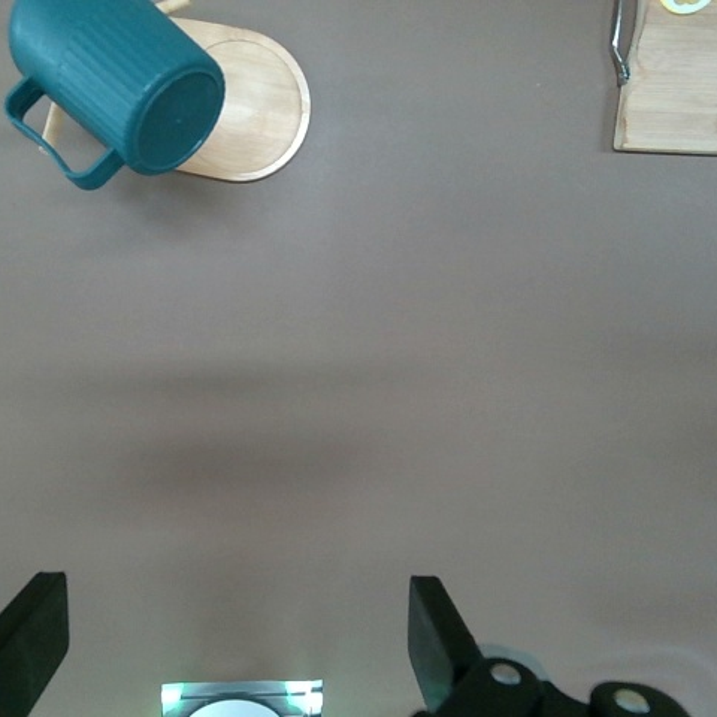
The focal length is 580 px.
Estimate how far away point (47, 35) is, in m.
0.307
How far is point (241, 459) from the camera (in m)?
0.633
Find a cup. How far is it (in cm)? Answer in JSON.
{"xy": [112, 60], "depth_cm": 29.7}
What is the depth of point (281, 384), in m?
0.618
